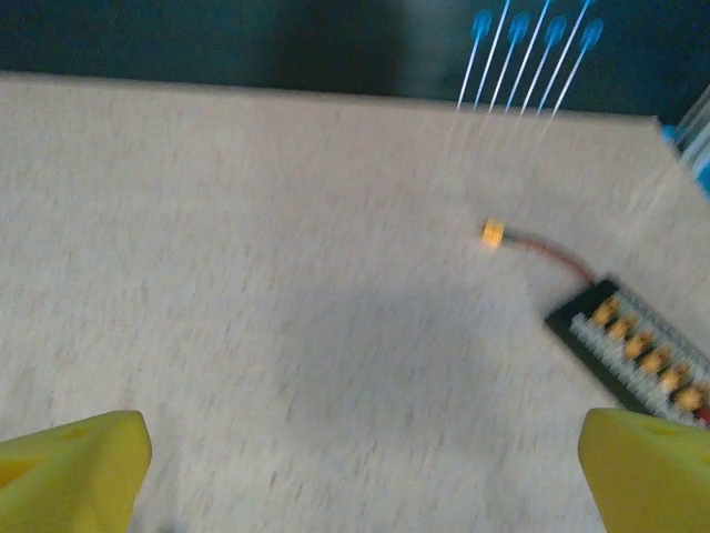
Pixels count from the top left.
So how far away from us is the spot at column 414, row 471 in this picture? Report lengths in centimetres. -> Somewhere near 25.2 cm.
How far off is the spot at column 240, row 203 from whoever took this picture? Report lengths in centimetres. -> The spot at column 240, row 203 sits about 36.7 cm away.
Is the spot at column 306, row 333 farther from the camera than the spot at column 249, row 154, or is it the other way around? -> The spot at column 249, row 154 is the farther one.
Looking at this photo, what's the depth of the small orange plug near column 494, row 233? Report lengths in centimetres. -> Roughly 35.9 cm from the viewpoint.
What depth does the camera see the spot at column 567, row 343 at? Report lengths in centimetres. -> It's roughly 30.5 cm from the lens.
